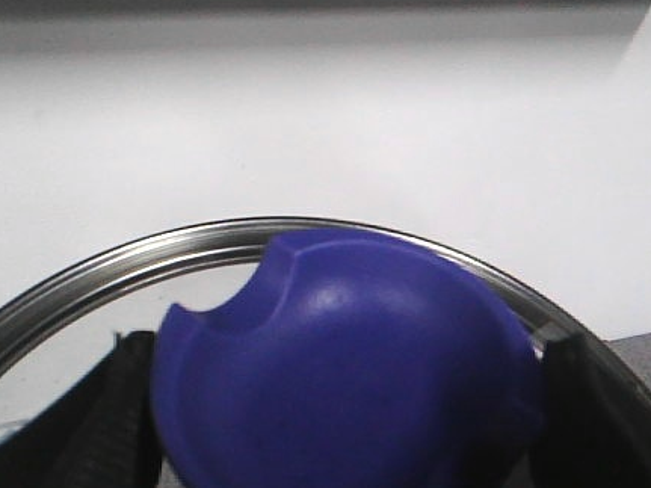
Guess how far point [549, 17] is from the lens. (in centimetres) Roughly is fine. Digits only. 44
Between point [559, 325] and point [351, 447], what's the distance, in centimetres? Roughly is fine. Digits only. 10
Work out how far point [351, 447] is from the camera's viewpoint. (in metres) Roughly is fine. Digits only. 0.11
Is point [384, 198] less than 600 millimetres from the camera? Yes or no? Yes.
